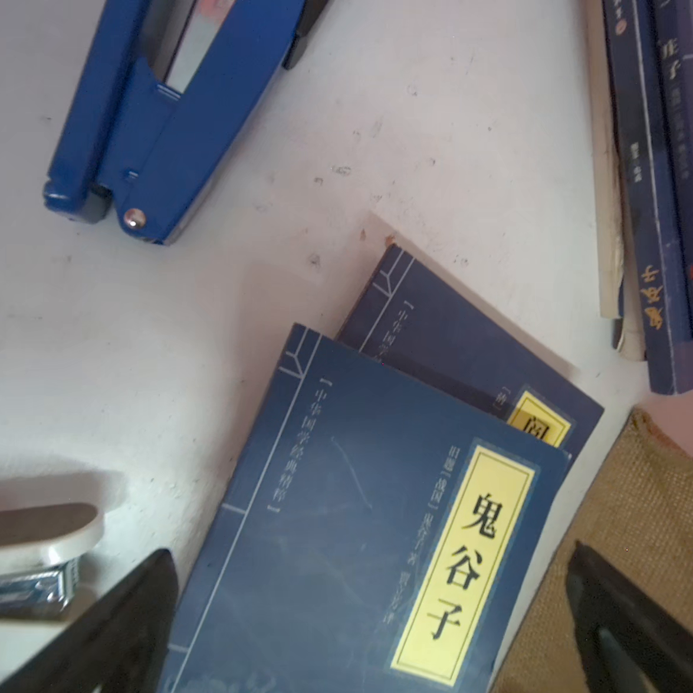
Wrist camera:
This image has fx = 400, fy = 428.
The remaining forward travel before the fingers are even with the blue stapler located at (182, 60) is 4 inches.
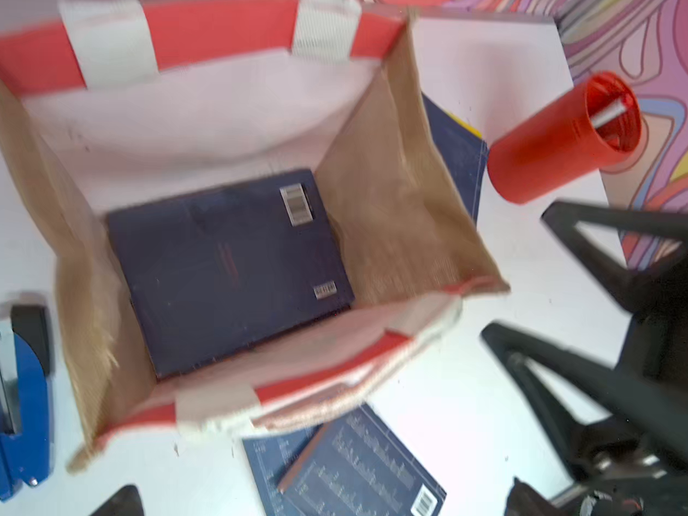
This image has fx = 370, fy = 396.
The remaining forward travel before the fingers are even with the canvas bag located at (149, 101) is 8 inches.
